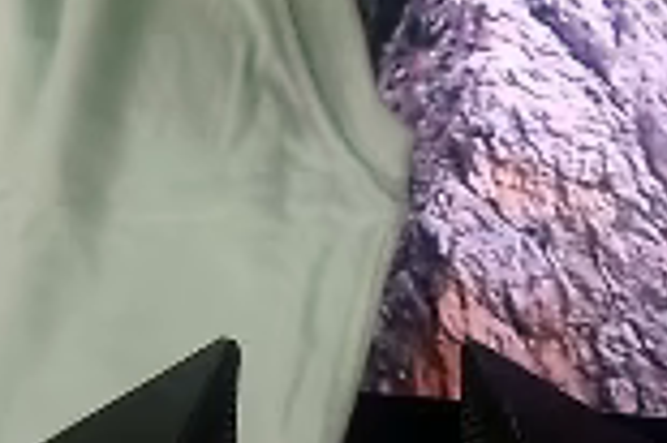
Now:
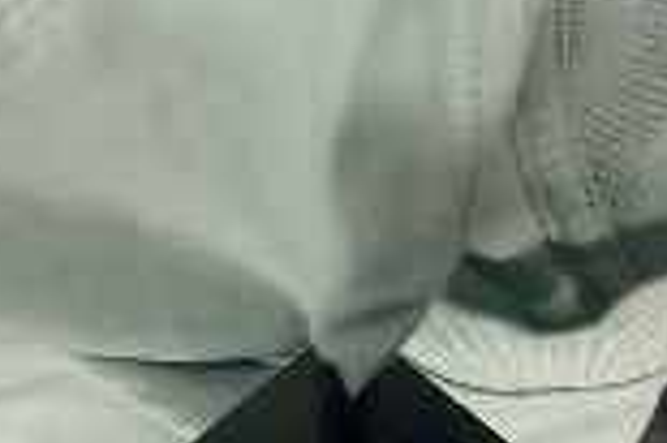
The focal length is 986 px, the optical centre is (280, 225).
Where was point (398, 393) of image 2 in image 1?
on the gripper
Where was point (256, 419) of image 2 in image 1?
on the gripper
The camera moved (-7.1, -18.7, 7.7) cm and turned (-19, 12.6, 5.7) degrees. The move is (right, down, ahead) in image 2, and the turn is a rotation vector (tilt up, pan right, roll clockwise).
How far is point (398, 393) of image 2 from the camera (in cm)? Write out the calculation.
Same point in image 1: it moves with the camera, so can't triangulate
Depth ≈ 13.8 cm
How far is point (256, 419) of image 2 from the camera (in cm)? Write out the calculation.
Same point in image 1: it moves with the camera, so can't triangulate
Depth ≈ 12.8 cm
